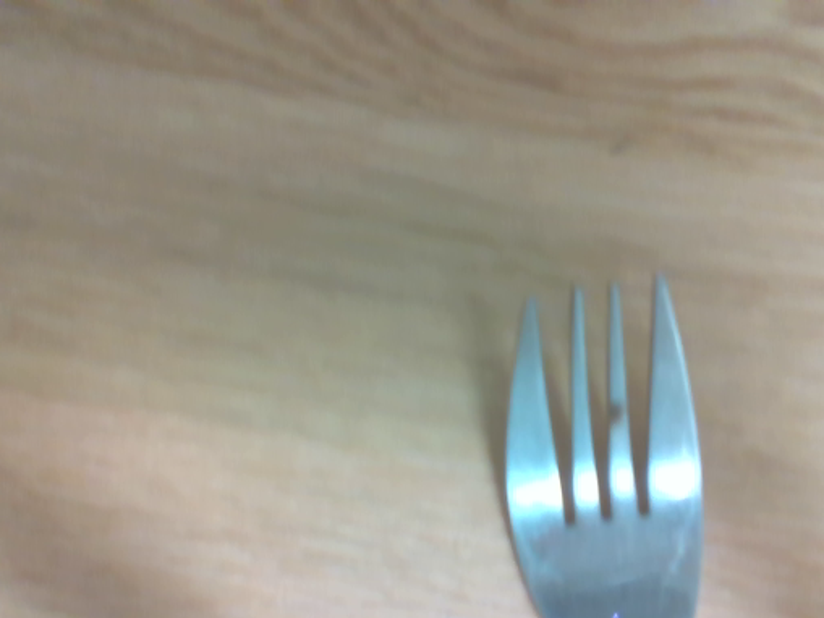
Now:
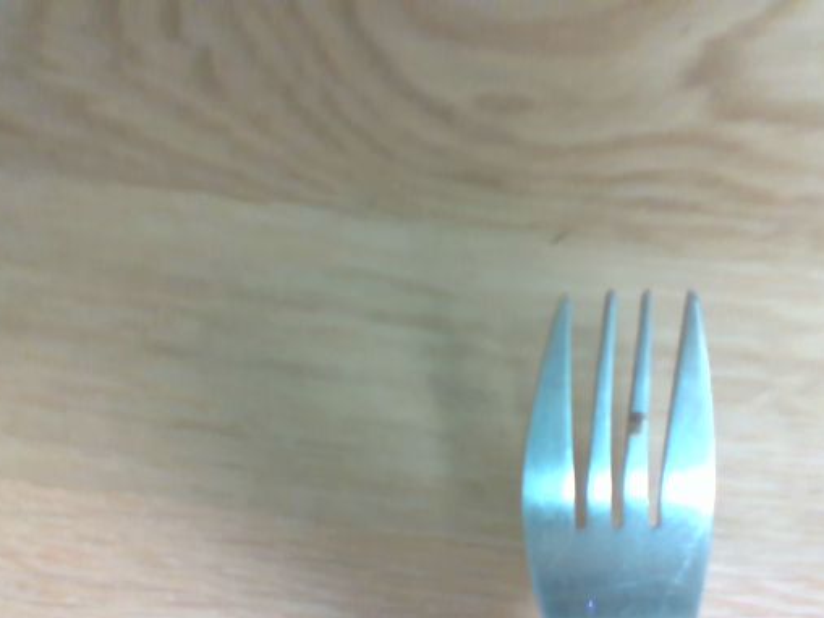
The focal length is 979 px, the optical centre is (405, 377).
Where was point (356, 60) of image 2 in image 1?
out of view
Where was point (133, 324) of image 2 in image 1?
[146, 225]
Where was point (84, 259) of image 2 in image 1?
[96, 151]
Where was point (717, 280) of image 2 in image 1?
[792, 201]
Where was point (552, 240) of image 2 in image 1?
[612, 150]
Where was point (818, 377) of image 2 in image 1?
out of view
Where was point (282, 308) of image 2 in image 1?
[311, 213]
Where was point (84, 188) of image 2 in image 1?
[100, 73]
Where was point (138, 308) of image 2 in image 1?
[152, 207]
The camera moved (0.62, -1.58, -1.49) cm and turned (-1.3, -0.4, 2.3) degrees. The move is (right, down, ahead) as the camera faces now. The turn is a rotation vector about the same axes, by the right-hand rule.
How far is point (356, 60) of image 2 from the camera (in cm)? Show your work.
Same point in image 1: out of view, so can't triangulate
Estimated depth ≈ 15.8 cm
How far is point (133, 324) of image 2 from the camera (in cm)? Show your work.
Same point in image 1: (146, 225)
Lens distortion: small
Corrected for the turn = (146, 225) rotated by (1.3, 0.4, -2.3) degrees = (146, 213)
Shift in y = 213 - 324 = -111 px
Pixels from centre = 213 - 377 = -164 px
Depth = (focal length · move down - pixels from centre · move ahead) / shift = (979 · (-1.58) - (-164) · (-1.49)) / (-111) = (-1546.82 - 244.36) / (-111) = -1791.18 / (-111) = 16.1 cm
